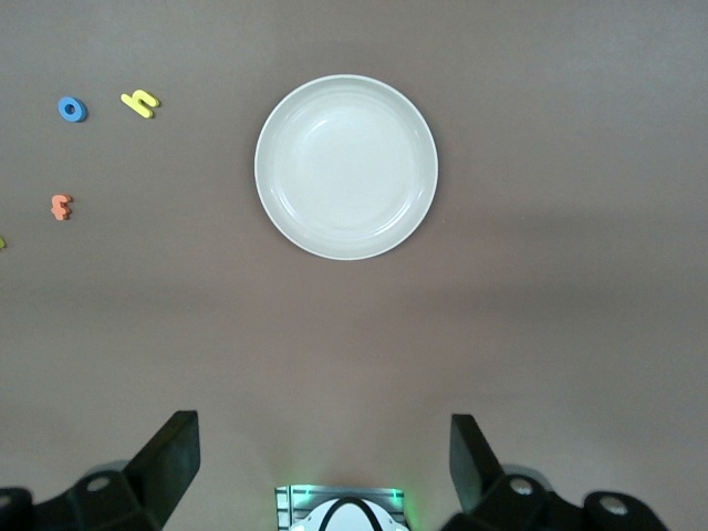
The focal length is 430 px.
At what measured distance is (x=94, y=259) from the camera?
20.78 inches

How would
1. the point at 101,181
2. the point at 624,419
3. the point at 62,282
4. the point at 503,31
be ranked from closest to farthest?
the point at 503,31, the point at 101,181, the point at 62,282, the point at 624,419

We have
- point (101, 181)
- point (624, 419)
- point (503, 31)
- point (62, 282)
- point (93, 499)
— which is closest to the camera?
point (93, 499)

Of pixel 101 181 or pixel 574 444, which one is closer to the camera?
pixel 101 181

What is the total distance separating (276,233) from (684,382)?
0.57m

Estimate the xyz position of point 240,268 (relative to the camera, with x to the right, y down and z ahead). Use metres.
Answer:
(-0.143, 0.001, 0.528)

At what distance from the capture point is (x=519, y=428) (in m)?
0.60

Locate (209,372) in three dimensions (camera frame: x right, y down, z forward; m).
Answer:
(-0.200, 0.143, 0.580)

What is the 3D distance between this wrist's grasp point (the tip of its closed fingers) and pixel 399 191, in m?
0.36

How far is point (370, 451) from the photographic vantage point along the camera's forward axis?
0.62 metres

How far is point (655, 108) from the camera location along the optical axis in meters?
0.46

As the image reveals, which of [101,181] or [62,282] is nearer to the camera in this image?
[101,181]

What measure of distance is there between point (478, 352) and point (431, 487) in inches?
9.34

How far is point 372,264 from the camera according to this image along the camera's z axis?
1.714 ft

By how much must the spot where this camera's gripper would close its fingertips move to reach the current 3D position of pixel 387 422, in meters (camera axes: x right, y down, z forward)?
(0.054, 0.158, 0.436)

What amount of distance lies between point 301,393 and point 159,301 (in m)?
0.22

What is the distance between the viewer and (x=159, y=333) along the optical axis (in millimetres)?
561

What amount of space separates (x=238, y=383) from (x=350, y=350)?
0.16 m

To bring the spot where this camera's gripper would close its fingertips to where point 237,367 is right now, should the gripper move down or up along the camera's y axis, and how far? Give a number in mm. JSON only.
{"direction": "down", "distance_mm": 76}

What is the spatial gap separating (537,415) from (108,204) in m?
0.62

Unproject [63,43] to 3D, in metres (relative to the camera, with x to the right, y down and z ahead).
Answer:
(-0.309, -0.236, 0.447)

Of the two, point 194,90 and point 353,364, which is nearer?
point 194,90

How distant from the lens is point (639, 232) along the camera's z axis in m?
0.50

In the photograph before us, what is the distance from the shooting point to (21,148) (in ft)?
1.59

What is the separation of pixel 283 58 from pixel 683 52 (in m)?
0.41

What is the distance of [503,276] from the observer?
0.52 meters

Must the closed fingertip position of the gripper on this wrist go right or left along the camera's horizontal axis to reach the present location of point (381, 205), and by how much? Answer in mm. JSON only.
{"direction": "right", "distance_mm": 39}
